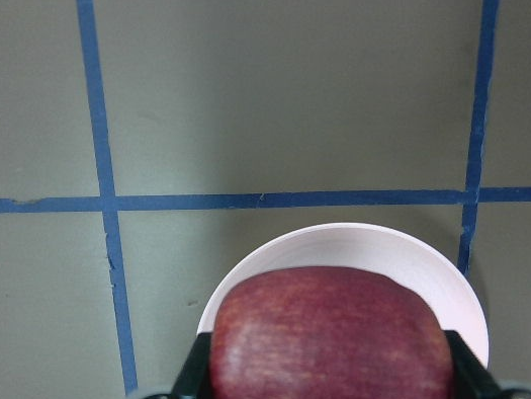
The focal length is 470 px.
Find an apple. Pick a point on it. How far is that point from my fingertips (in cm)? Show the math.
Where the fingertips would meet: at (326, 354), depth ≈ 15.9 cm
Apple: at (332, 365), depth ≈ 12.2 cm
Ahead = object depth - fingertip depth = 12.2 - 15.9 = -3.7 cm
Right of the fingertips ≈ -0.1 cm
Down from the fingertips ≈ -0.6 cm
Straight-line distance = √(ahead² + right² + down²) = √((-3.7)² + (-0.1)² + (-0.6)²) = 3.7 cm
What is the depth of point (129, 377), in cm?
34.7
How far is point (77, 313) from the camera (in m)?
0.33
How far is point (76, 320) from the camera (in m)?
0.33
